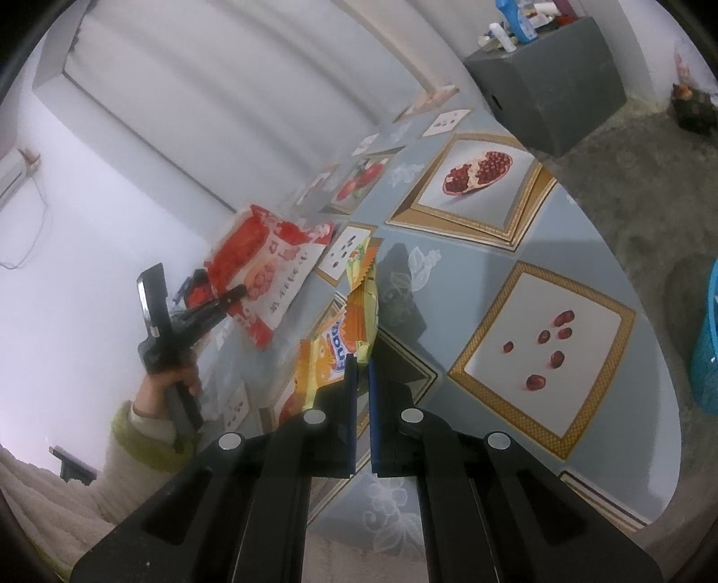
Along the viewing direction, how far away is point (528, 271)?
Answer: 13.0 centimeters.
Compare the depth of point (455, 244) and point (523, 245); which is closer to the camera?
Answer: Point (523, 245).
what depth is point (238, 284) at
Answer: 37.3 centimeters.
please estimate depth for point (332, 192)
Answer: 44.7 centimeters.
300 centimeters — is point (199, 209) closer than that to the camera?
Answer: Yes.
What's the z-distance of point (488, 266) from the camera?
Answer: 15.3 centimeters.
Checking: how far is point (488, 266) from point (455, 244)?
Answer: 3.7 centimeters.
